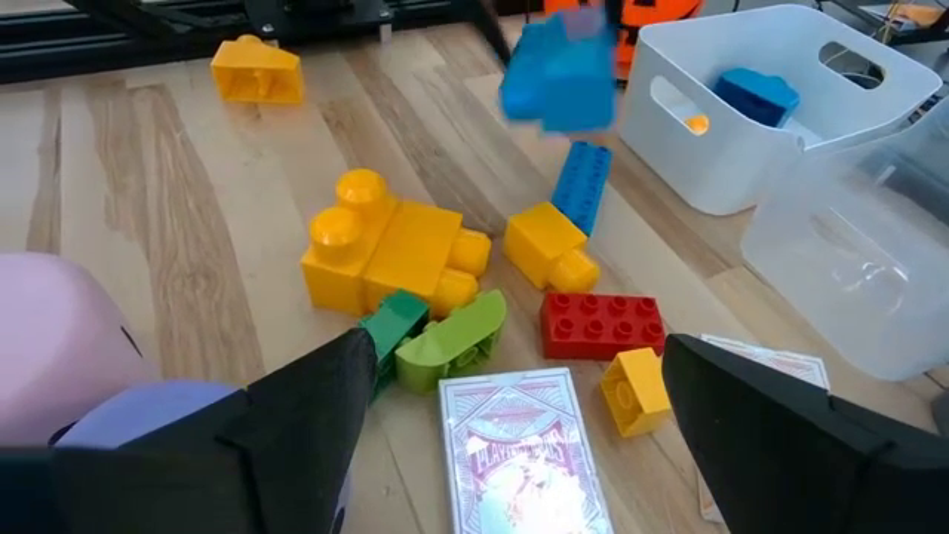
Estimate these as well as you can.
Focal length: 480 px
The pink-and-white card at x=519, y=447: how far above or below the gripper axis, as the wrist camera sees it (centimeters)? About 9.4 centimetres down.
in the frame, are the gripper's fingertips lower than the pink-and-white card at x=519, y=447 No.
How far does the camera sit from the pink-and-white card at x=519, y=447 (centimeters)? That's 21.6 centimetres.
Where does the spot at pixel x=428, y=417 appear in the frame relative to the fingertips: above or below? The spot at pixel x=428, y=417 appears below the fingertips in the frame.
